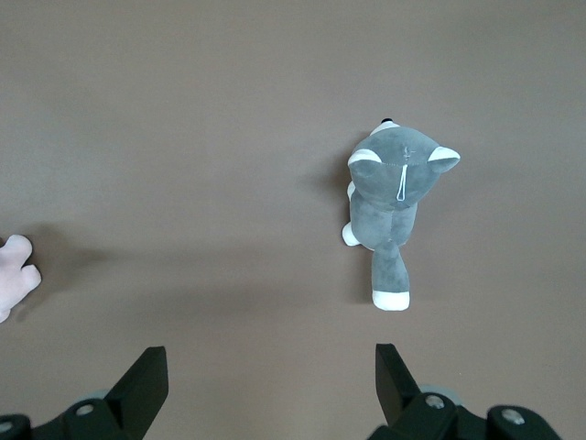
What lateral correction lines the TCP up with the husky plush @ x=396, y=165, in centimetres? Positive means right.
13.9
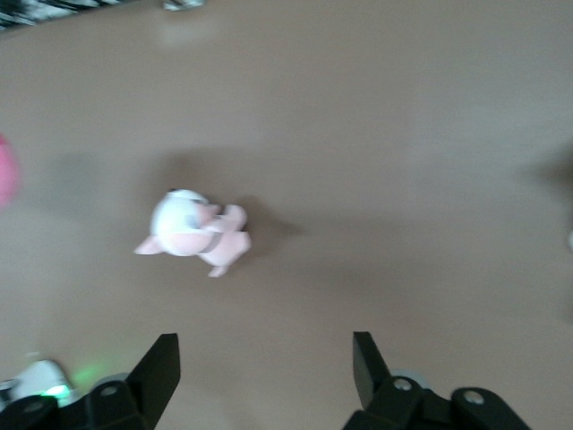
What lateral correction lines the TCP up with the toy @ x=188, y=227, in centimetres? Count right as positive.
-14.6
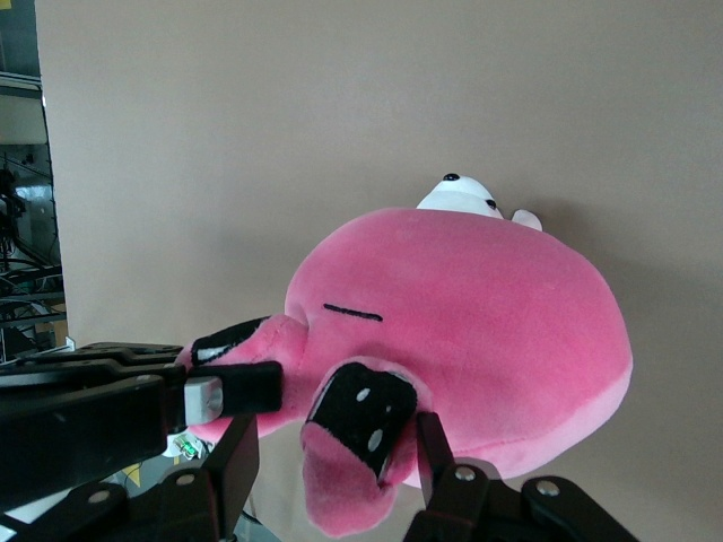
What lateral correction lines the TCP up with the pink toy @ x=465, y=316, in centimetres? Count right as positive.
5.7
